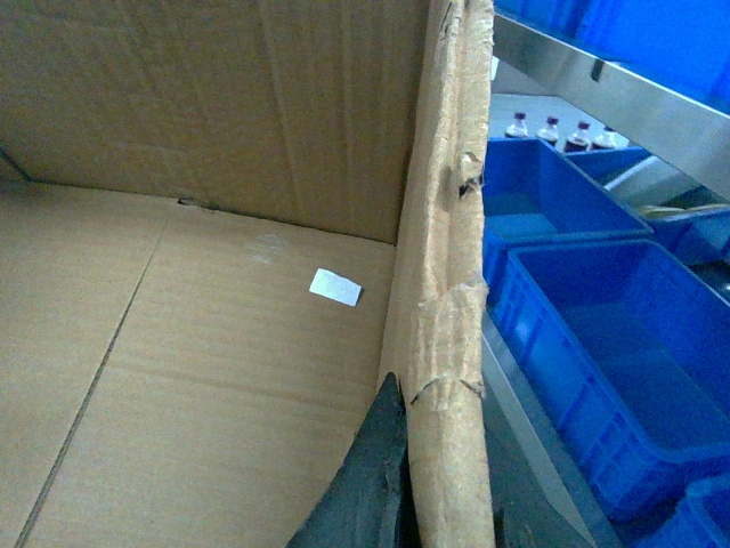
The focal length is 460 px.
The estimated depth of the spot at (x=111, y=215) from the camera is 31 cm.
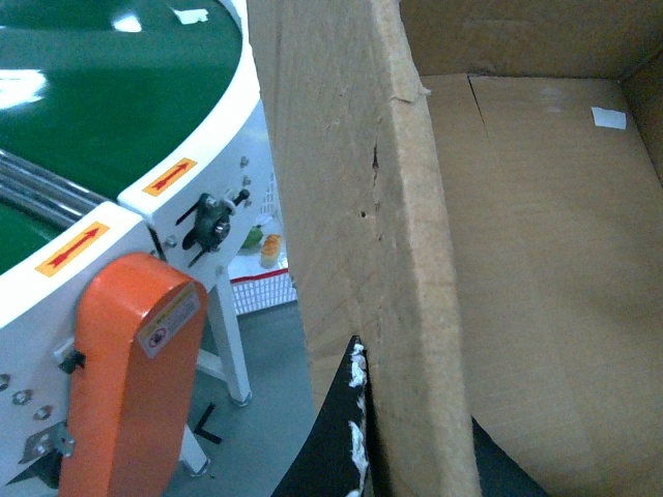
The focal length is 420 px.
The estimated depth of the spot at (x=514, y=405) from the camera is 25 cm.
